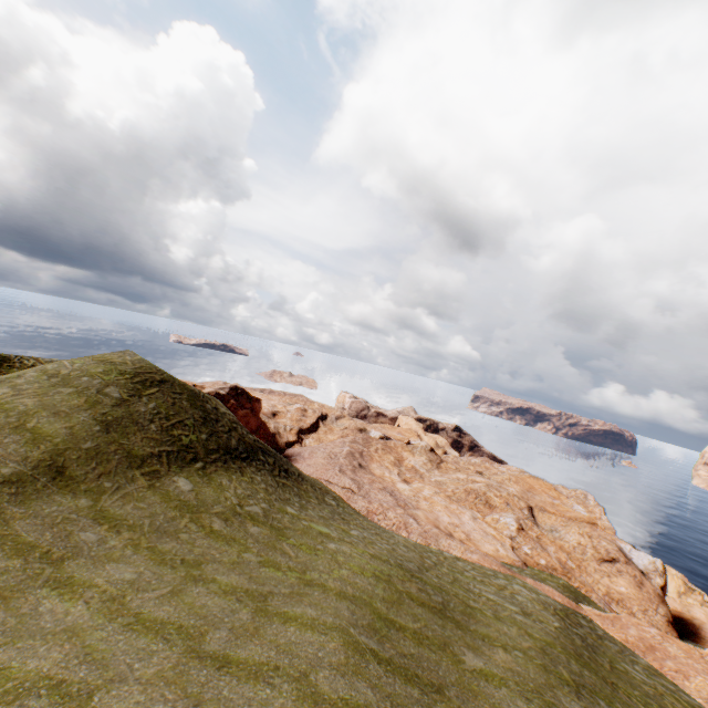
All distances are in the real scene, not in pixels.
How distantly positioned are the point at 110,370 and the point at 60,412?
522cm

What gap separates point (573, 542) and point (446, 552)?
20581 mm

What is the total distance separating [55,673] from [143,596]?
3.81 metres

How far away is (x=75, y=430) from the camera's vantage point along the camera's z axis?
17.8 m

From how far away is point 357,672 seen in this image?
8805mm

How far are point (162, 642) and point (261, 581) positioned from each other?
4.97m

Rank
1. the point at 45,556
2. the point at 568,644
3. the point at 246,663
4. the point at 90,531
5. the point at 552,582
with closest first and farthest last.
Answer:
the point at 246,663 → the point at 45,556 → the point at 90,531 → the point at 568,644 → the point at 552,582

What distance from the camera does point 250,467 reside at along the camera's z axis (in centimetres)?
2417

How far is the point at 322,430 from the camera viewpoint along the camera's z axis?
6631cm

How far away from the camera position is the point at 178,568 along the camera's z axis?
12.7 m

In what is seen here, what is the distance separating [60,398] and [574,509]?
60.3 metres

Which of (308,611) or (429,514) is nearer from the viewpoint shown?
(308,611)

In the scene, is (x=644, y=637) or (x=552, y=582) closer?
(x=644, y=637)

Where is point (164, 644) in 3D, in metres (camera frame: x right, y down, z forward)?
(-4.58, 7.01, 8.55)

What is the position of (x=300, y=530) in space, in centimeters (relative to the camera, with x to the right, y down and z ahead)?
(-298, 979, 1964)

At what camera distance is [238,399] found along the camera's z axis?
43562 mm

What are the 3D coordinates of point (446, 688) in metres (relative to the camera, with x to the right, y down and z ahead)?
(2.63, 9.52, 10.07)

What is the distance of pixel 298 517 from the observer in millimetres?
21703

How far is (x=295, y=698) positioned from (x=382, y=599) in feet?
26.5

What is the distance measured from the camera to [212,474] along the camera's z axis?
20672 mm

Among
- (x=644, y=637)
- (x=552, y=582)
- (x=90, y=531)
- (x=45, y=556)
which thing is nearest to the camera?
(x=45, y=556)

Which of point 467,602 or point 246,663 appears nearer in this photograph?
point 246,663

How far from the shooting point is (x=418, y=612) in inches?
567
